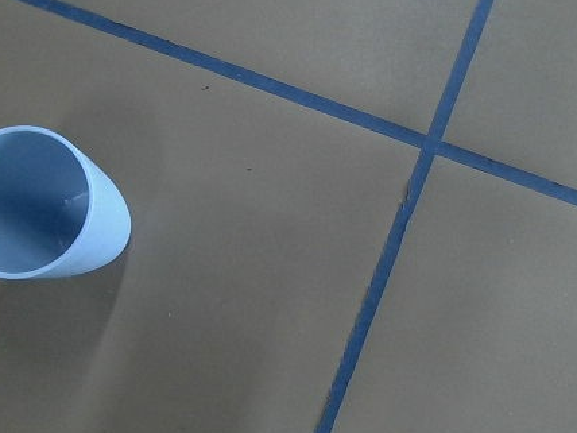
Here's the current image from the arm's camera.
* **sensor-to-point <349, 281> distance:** 411 mm
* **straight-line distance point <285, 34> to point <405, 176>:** 129 mm
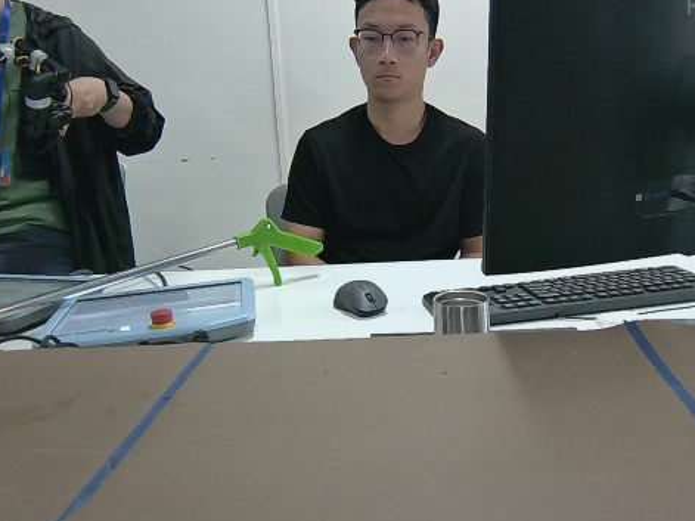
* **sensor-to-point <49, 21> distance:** 1768 mm
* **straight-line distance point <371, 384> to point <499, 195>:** 252 mm
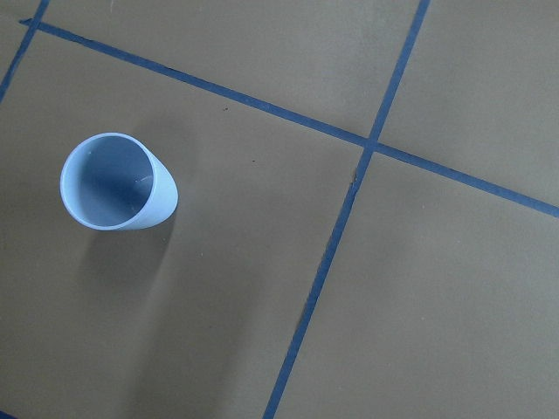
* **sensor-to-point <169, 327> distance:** 410 mm
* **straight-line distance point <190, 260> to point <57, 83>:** 247 mm
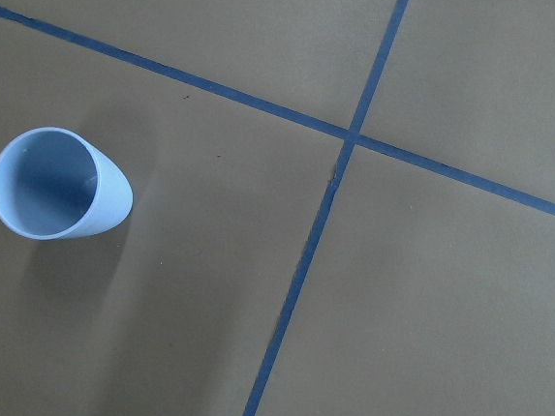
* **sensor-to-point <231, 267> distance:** 405 mm
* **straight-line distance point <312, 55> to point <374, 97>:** 70 mm
